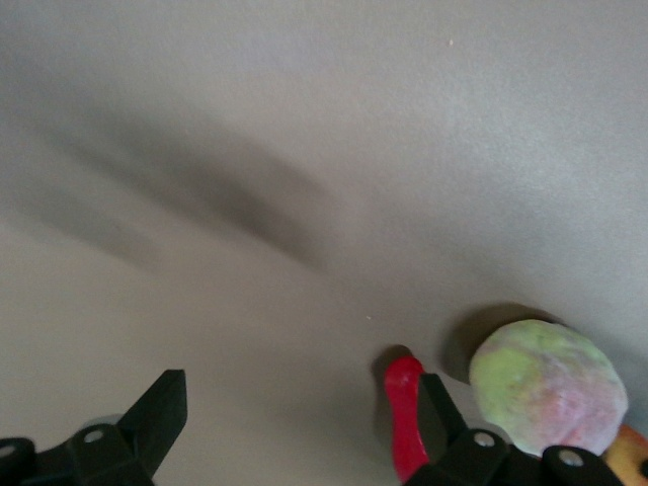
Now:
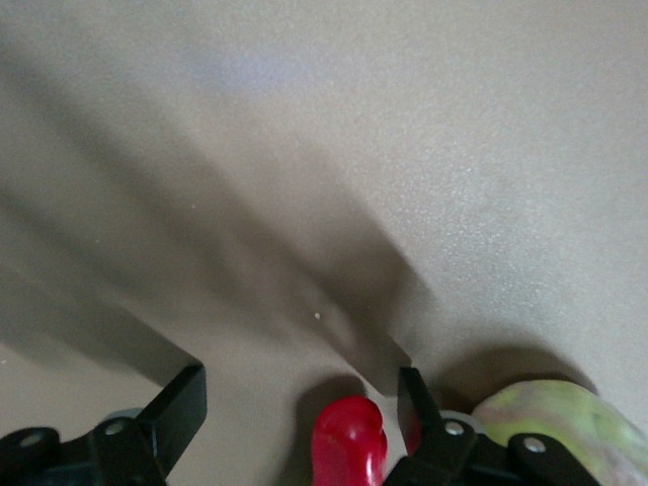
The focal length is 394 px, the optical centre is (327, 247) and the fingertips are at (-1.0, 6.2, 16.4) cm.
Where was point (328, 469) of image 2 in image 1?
[398, 400]
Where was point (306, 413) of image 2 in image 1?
[378, 371]
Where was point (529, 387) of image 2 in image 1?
[507, 327]
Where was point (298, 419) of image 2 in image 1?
[375, 376]
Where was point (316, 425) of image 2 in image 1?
[386, 377]
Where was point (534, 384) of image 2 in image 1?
[510, 325]
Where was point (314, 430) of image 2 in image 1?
[385, 381]
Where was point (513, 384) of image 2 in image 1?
[498, 328]
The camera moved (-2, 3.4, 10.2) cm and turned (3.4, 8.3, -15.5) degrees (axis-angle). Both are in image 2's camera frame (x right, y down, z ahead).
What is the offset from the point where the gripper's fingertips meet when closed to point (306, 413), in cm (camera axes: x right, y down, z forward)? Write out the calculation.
In image 1: (378, 371)
Lens distortion: small
Without the rotation = (378, 371) rotated by (-3.4, -8.3, 15.5) degrees = (283, 398)
Parallax in x = 283 - 306 = -23 px
Pixels from centre = 283 - 327 = -44 px
Depth = (focal length * move right - pixels from centre * move ahead) / parallax = (394 * (-2) - (-44) * 10.2) / (-23) = (-788 - (-448.8)) / (-23) = -339.2 / (-23) = 14.7 cm
Right of the camera = (x - centre x) * depth / focal length = (306 - 327) * 14.7 / 394 = -0.8 cm
Down from the camera = (y - centre y) * depth / focal length = (413 - 247) * 14.7 / 394 = 6.2 cm
Offset = (right, down, depth) - fingertips = (-0.8, 6.2, 14.7) - (-1.0, 6.2, 16.4) = (0.2, 0.0, -1.7) cm
Is that point where the fingertips would close? yes
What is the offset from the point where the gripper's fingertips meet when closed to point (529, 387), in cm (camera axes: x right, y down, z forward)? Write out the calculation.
In image 1: (507, 327)
Lens distortion: small
Without the rotation = (507, 327) rotated by (-3.4, -8.3, 15.5) degrees = (415, 383)
Parallax in x = 415 - 529 = -114 px
Pixels from centre = 415 - 327 = 88 px
Depth = (focal length * move right - pixels from centre * move ahead) / parallax = (394 * (-2) - 88 * 10.2) / (-114) = (-788 - 897.6) / (-114) = -1685.6 / (-114) = 14.8 cm
Right of the camera = (x - centre x) * depth / focal length = (529 - 327) * 14.8 / 394 = 7.6 cm
Down from the camera = (y - centre y) * depth / focal length = (387 - 247) * 14.8 / 394 = 5.3 cm
Offset = (right, down, depth) - fingertips = (7.6, 5.3, 14.8) - (-1.0, 6.2, 16.4) = (8.6, -0.9, -1.6) cm
Is that point where the fingertips would close? no
